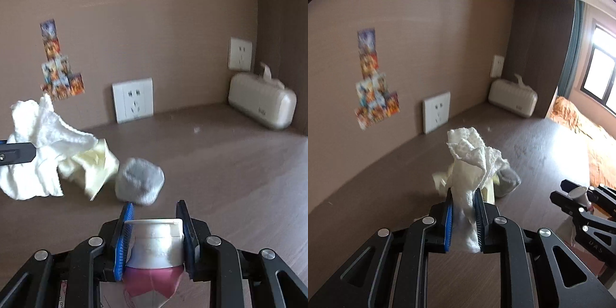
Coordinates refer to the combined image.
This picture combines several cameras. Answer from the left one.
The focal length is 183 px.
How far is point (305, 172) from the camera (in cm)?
23.8
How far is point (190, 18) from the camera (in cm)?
29.3
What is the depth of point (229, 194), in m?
0.218
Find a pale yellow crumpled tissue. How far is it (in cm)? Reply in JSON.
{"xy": [93, 167], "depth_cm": 19.1}
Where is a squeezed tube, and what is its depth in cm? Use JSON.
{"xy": [155, 253], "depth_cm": 7.8}
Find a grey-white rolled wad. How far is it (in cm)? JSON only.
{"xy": [140, 182], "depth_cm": 19.1}
